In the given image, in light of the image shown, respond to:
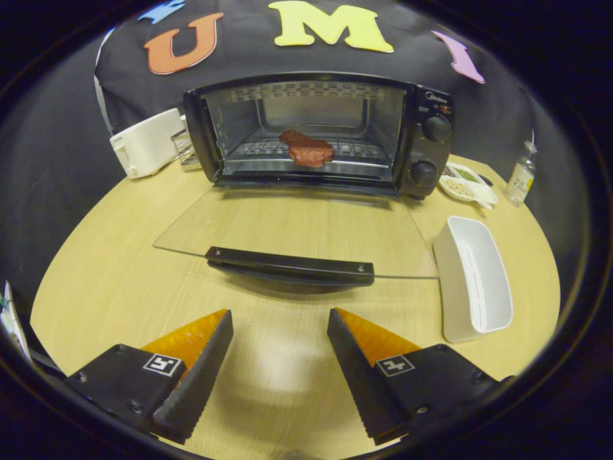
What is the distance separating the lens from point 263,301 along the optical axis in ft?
0.563

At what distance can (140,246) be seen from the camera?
0.736ft

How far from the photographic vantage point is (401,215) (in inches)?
10.39

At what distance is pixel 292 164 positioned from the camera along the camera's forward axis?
29.8 centimetres

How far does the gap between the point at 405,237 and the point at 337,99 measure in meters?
0.348

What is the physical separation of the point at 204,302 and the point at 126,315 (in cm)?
10.9

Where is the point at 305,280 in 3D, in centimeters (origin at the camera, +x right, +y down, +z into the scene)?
(0.0, 4.6, 16.1)

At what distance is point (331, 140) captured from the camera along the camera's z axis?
391mm

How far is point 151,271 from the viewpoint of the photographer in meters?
0.192

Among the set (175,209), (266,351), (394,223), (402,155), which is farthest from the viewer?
(175,209)

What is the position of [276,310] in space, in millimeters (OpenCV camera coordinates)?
(-24, 80, 165)

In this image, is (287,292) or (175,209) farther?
(175,209)

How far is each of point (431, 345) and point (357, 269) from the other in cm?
11.5

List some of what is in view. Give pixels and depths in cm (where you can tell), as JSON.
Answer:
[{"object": "dark handle", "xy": [289, 265], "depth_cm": 15.4}, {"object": "round wooden table", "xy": [112, 281], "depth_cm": 17.2}, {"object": "small bottle", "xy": [522, 174]}, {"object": "empty white rectangular dish", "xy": [474, 278]}, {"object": "white toaster", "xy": [147, 142], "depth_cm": 33.6}, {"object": "black toaster oven", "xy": [431, 147], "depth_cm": 19.9}]

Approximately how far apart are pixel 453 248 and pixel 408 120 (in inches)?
6.65

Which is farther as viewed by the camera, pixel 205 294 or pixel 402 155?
pixel 402 155

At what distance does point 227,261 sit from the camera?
6.32 inches

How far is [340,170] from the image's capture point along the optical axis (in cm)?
28.2
